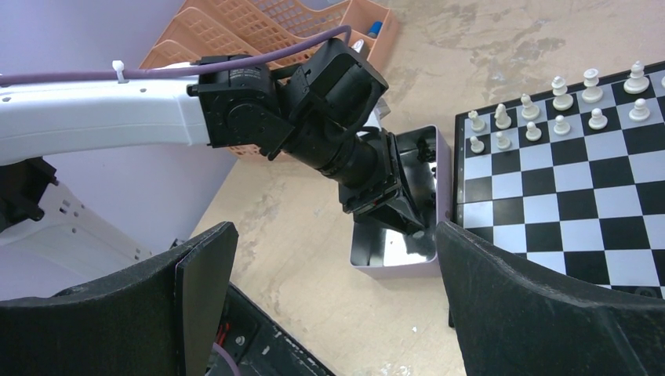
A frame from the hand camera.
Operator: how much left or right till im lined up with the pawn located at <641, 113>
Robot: Right by 30.0 centimeters.
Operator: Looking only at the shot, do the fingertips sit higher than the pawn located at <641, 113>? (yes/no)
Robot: No.
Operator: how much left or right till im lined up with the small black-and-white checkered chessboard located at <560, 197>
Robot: Right by 22.9 centimeters.
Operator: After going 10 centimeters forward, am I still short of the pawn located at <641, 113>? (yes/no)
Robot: Yes.
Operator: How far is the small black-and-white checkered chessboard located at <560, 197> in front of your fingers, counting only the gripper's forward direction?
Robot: 13.1 centimeters.
